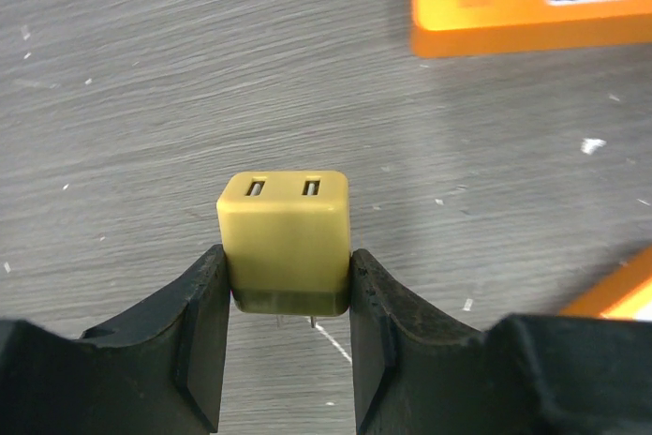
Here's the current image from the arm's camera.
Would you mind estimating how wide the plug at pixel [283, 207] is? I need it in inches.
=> about 1.6 inches
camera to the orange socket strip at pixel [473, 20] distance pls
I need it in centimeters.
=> about 19.8 centimeters
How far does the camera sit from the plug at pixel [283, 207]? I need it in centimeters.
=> about 11.8 centimeters
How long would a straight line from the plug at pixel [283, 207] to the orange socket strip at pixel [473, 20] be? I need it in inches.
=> about 6.1 inches
